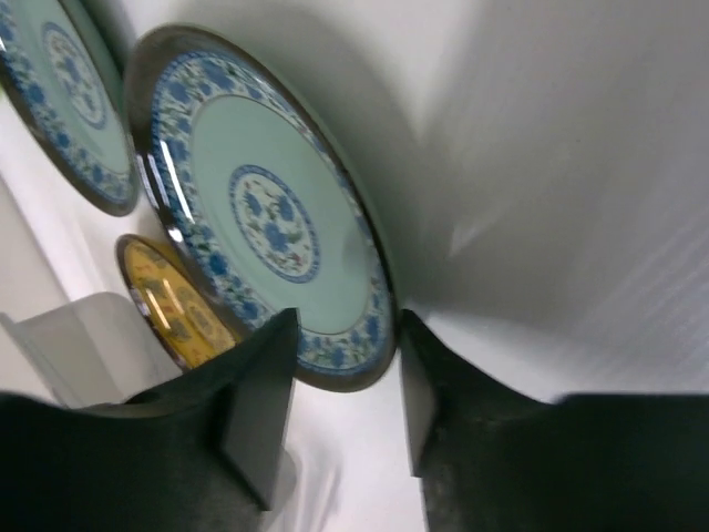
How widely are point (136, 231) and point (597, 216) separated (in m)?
0.293

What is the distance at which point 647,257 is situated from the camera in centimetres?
9.6

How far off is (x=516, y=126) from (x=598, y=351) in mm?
64

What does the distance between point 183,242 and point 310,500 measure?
10.55 inches

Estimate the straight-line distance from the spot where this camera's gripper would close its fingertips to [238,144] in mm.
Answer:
75

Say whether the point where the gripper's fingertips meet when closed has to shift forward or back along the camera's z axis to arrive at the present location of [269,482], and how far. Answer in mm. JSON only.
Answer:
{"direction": "back", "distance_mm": 45}

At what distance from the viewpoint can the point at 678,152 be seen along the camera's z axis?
82 millimetres

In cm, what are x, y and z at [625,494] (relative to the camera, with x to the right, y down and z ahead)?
(1.8, 1.6, 2.9)

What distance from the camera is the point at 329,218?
14.8 cm

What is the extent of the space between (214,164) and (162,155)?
3.8 centimetres

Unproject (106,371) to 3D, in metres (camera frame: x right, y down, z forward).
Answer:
(-0.209, 0.089, 0.350)

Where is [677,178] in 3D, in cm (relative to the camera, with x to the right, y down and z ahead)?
(6.2, -1.6, 8.4)

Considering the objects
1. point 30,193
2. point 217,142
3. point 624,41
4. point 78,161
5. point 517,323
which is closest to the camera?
point 624,41

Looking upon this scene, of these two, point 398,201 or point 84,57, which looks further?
point 84,57

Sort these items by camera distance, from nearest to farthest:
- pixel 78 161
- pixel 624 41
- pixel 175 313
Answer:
pixel 624 41 → pixel 78 161 → pixel 175 313

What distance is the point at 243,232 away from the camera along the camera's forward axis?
7.58 inches

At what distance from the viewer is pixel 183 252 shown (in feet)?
0.736

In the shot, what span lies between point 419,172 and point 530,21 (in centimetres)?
4.7

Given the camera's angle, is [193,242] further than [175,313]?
No

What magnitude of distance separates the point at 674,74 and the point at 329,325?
141 millimetres

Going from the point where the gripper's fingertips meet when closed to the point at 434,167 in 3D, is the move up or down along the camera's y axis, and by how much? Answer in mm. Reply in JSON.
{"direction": "up", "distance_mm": 45}

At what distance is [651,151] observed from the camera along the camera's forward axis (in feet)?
0.278

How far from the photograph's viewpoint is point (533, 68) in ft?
0.296

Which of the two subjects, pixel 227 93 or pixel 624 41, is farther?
pixel 227 93

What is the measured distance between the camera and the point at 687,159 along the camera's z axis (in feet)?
0.268

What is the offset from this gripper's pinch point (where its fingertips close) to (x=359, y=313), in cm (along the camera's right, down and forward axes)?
(0.4, 0.0, 1.5)

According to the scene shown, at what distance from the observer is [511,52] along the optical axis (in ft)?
0.300
